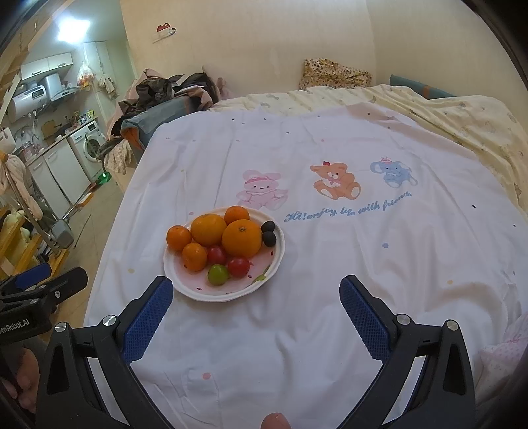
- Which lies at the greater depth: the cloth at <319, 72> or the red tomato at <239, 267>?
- the cloth
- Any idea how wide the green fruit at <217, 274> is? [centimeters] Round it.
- ~3 centimeters
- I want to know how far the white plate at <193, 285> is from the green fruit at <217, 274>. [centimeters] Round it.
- ~4 centimeters
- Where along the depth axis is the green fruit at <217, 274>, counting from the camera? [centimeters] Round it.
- ~28 centimeters
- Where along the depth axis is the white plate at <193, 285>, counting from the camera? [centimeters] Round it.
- ~28 centimeters
